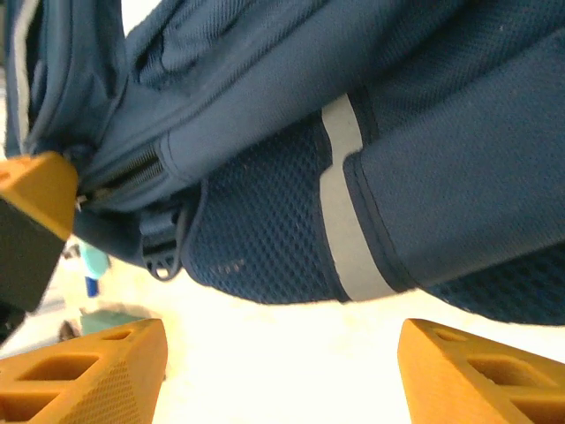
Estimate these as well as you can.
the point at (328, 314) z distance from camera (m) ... 0.188
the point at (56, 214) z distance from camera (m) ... 0.152
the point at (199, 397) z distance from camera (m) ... 0.311
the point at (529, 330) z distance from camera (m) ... 0.122
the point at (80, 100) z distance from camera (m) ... 0.151
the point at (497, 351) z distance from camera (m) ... 0.072
